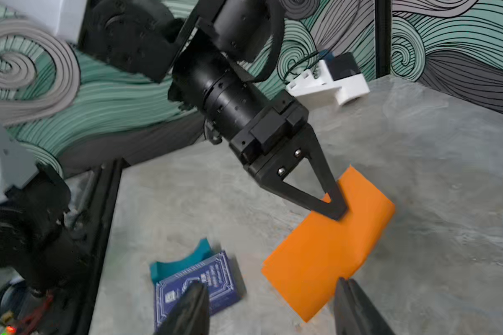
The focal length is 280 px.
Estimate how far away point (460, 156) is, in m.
0.440
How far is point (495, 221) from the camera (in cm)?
33.5
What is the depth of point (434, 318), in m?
0.266
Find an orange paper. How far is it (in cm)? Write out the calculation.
Pixel: (326, 249)
Endpoints: (282, 296), (379, 190)
Size in the image = √((379 − 282)² + (296 − 190)²) = 144 px
Physical size ≈ 11.5 cm
Distance = focal length × physical size ÷ size in the image = 280 × 11.5 ÷ 144 = 22.4 cm
